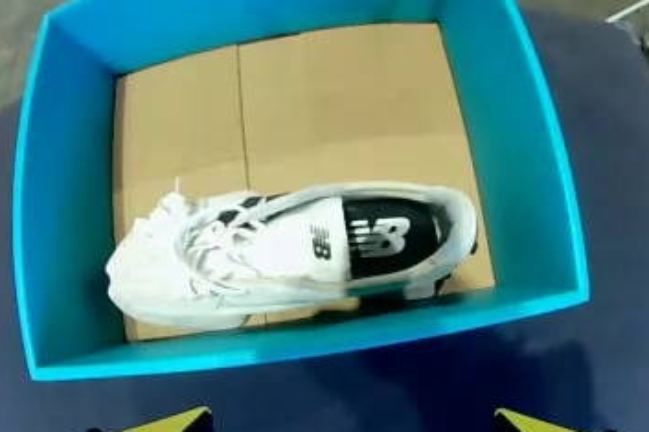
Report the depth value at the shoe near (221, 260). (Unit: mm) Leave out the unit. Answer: 246
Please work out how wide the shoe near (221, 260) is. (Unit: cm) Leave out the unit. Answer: 7.2
